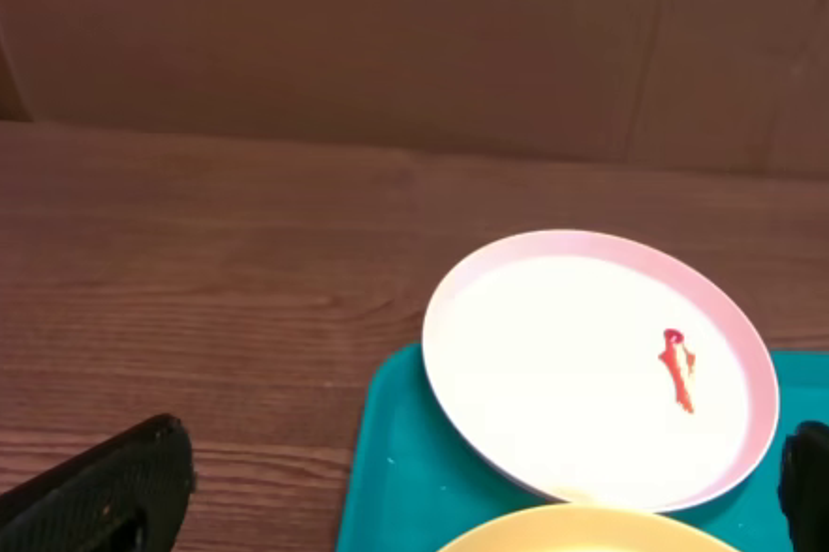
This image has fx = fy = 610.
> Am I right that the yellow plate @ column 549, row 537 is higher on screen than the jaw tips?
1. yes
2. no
2
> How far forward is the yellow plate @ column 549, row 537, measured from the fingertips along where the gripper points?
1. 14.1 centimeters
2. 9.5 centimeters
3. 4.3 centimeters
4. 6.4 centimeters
2
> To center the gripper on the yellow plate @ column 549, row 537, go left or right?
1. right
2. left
1
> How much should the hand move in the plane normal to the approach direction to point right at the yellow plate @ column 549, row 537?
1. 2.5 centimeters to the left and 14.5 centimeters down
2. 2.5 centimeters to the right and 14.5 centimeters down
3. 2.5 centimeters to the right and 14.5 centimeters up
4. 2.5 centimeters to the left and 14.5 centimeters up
2
